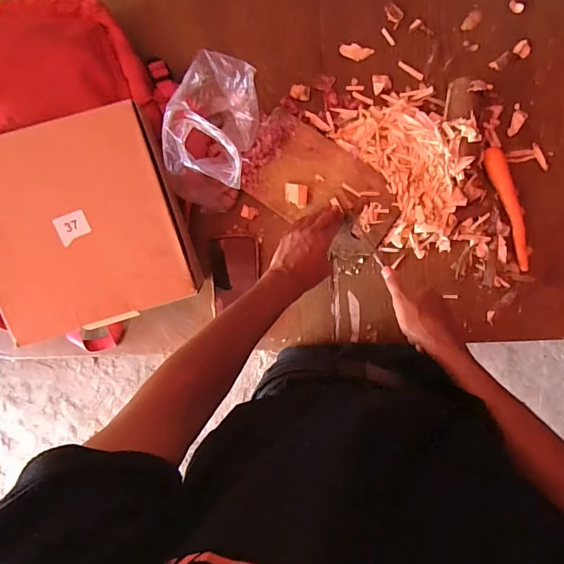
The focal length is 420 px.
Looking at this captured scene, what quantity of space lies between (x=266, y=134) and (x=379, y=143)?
0.17 m

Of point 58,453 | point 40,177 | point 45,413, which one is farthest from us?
point 45,413

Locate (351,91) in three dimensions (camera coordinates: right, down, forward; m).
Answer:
(0.110, -0.290, 0.670)

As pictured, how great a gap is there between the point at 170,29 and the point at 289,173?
0.34m

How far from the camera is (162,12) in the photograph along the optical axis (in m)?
0.73

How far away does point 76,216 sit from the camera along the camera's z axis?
56.8cm

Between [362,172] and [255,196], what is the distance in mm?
172

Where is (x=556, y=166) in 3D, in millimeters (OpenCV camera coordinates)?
(403, -167, 617)

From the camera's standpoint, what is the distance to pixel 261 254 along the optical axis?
69.4cm

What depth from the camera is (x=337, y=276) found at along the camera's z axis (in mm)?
673

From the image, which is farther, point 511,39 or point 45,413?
point 45,413

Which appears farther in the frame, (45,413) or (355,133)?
(45,413)

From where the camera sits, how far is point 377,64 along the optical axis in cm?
66.4

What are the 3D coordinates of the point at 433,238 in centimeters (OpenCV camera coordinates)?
(23.3, -6.5, 64.3)

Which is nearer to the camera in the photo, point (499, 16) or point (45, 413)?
point (499, 16)

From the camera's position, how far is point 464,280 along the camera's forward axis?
64.2 cm

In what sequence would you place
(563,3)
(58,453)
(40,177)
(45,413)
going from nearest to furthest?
(58,453)
(40,177)
(563,3)
(45,413)

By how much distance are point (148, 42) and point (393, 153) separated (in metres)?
0.46

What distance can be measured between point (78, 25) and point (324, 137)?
38.0 cm

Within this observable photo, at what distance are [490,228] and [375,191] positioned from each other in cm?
18.0

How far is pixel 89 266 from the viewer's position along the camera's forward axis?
1.892 feet

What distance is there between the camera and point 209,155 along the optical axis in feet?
2.21

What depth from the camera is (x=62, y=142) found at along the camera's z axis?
55.1cm
